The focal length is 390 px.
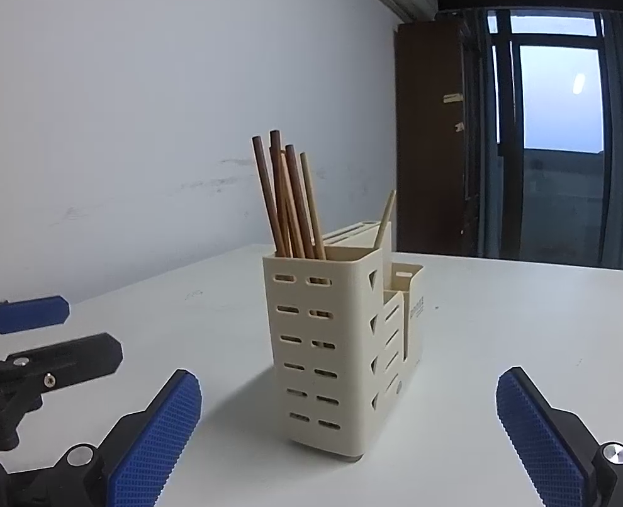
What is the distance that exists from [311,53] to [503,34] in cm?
204.8

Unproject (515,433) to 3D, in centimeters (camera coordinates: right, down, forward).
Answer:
(5.4, 4.8, 8.5)

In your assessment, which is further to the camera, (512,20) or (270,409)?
(512,20)

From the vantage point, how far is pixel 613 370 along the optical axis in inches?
12.37

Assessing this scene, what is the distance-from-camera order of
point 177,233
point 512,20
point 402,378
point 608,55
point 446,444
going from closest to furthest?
point 446,444
point 402,378
point 177,233
point 608,55
point 512,20

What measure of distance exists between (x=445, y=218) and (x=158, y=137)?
5.567 ft

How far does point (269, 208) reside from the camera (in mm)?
266

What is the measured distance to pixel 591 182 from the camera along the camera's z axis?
7.634 ft

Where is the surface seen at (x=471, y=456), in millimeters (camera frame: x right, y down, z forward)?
(117, 153, 244)

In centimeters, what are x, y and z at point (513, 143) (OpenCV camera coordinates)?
(152.7, -87.2, 261.3)

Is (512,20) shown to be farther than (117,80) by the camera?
Yes

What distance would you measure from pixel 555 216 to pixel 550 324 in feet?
8.647

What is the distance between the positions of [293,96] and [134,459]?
56.23 inches

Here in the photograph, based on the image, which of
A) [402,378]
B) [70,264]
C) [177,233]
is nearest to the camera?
[402,378]

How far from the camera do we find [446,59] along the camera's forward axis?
1.932 metres

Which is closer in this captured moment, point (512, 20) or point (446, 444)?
point (446, 444)

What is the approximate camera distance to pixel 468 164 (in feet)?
6.973

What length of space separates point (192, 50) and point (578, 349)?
1105 mm

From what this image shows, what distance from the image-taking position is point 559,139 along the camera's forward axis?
240.7 cm

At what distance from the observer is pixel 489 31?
2.481 metres

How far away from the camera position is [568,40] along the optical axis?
2.154 m

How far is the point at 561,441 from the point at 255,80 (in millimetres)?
1286

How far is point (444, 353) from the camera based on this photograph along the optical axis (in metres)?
0.407
